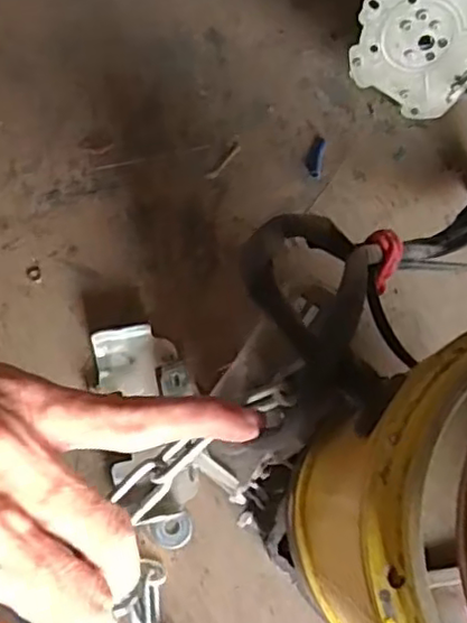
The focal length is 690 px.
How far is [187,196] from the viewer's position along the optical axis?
43.8 centimetres

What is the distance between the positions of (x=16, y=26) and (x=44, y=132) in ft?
0.309

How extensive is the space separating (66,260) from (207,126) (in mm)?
128

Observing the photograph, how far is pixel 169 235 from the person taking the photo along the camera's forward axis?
1.416ft

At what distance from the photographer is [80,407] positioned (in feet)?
0.647

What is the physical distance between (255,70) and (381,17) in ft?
0.328

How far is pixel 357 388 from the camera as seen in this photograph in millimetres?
193

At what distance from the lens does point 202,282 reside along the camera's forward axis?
16.63 inches

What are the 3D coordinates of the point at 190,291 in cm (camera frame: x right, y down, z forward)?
(-2.6, -1.2, 42.1)

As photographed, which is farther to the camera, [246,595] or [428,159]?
[428,159]

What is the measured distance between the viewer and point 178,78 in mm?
460

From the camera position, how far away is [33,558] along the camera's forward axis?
179mm

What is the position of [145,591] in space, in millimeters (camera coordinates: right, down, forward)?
(-47, 147, 368)

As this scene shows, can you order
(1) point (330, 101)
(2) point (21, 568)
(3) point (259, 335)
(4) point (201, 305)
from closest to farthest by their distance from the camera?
(2) point (21, 568), (3) point (259, 335), (4) point (201, 305), (1) point (330, 101)

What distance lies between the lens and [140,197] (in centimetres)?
43.7

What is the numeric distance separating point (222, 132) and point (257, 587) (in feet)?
0.909

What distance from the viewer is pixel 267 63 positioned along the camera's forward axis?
467 millimetres

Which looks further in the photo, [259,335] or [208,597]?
[208,597]

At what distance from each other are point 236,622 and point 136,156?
284 mm

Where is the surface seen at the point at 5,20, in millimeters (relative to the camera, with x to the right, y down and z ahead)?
(-163, -207, 473)

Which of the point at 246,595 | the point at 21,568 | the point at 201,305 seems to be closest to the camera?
the point at 21,568

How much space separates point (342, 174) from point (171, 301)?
0.139m

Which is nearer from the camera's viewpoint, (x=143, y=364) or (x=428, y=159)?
(x=143, y=364)
